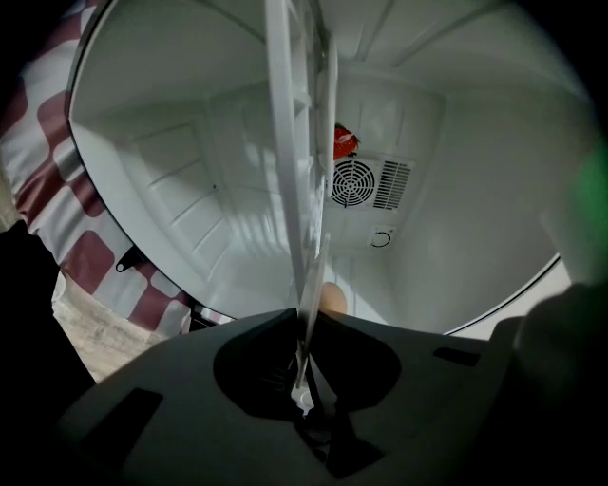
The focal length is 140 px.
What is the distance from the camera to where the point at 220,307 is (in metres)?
0.25

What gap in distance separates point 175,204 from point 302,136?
0.21 meters

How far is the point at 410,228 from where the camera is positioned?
8.97 inches

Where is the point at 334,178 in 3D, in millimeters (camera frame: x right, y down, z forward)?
(49, -98, 214)

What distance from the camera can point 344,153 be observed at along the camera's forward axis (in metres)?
0.13

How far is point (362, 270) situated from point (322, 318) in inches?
9.27

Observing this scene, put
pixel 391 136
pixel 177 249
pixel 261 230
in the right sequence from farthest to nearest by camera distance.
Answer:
pixel 261 230 > pixel 177 249 > pixel 391 136

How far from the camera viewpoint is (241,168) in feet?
0.78

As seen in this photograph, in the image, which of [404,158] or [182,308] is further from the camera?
[182,308]

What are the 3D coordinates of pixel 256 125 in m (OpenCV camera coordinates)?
(-0.075, -0.181, 0.183)

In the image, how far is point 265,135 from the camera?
0.19m

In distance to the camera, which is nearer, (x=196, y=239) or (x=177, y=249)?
(x=177, y=249)

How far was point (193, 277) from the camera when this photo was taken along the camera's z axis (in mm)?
213

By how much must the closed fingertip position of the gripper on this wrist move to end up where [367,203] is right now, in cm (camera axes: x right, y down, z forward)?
(10.3, -11.9, 12.6)

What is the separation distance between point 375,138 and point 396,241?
0.21 metres

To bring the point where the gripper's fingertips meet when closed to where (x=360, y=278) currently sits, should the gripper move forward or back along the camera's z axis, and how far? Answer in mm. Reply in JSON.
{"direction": "forward", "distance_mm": 169}

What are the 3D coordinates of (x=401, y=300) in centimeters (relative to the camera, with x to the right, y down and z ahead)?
(18.2, 11.2, 22.7)

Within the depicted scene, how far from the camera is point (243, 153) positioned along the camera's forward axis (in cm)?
21.8

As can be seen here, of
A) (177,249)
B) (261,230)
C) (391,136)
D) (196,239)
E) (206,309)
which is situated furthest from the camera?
(261,230)

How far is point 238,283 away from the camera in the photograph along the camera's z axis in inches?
11.37

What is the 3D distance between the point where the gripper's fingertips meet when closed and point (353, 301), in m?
0.17

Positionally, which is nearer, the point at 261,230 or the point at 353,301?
the point at 353,301

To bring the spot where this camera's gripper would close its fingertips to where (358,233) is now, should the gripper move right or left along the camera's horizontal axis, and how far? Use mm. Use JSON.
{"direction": "right", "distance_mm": 106}

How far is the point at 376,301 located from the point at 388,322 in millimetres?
44

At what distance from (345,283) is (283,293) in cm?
12.5

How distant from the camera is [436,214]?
0.530 feet

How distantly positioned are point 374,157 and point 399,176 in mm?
53
